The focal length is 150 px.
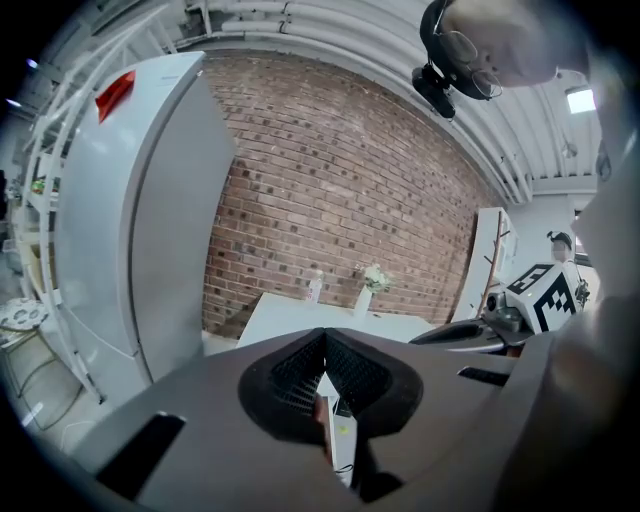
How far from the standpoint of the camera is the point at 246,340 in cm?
42.1

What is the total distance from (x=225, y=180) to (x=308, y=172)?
0.47 m

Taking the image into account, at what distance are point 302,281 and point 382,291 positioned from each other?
57.0cm

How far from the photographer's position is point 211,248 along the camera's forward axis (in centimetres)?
73.9

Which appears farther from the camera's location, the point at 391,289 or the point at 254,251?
the point at 391,289

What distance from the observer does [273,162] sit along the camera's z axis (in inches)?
29.66

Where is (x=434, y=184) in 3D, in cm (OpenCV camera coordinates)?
(92.9, -58.5, 102.0)

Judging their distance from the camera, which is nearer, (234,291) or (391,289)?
(234,291)

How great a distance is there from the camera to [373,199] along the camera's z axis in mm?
913

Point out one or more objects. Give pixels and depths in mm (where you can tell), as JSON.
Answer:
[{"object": "red brick wall", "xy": [339, 201], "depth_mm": 866}, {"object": "tall grey fridge", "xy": [129, 220]}]

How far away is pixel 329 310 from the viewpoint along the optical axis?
85.3 cm

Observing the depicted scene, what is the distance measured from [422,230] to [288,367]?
50.20 inches

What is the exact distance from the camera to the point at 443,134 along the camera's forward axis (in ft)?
3.28

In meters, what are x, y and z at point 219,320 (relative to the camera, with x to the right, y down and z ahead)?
(-0.644, 0.412, 0.795)

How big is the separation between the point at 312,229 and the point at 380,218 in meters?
0.46

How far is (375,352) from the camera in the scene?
6.4 cm

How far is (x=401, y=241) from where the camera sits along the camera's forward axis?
1.00 meters

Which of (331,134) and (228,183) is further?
(331,134)
